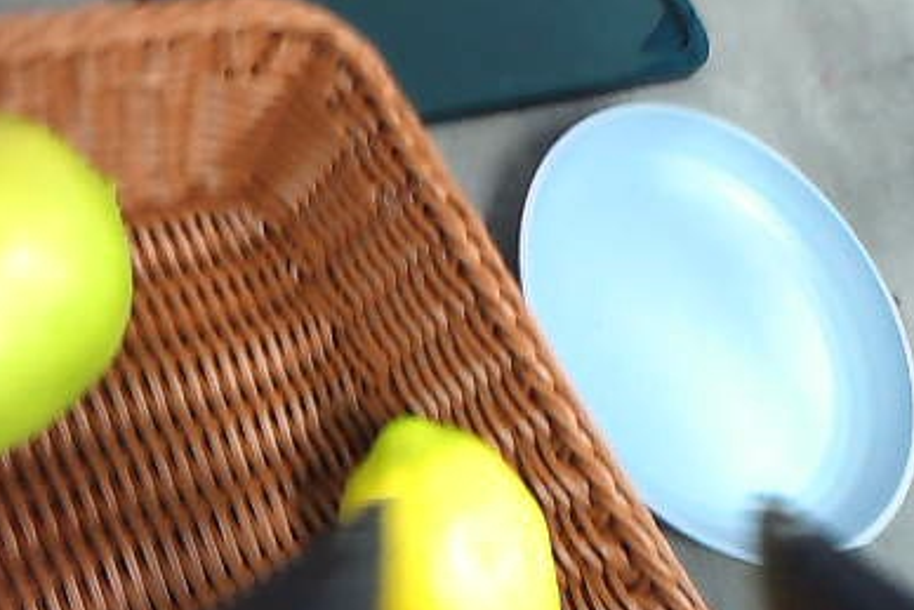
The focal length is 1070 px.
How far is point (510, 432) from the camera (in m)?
0.324
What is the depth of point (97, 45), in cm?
28.9
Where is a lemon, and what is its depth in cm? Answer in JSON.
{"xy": [465, 564], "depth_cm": 27.4}
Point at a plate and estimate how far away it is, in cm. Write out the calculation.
Location: (722, 328)
Edge pixels: (596, 111), (857, 545)
Span in the image = sqrt((857 - 596)**2 + (545 - 111)**2) = 506 px
Physical span ~ 20.6 cm
Depth = focal length * physical span / span in the image = 1070 * 20.6 / 506 = 43.6 cm
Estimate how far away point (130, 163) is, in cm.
32.7
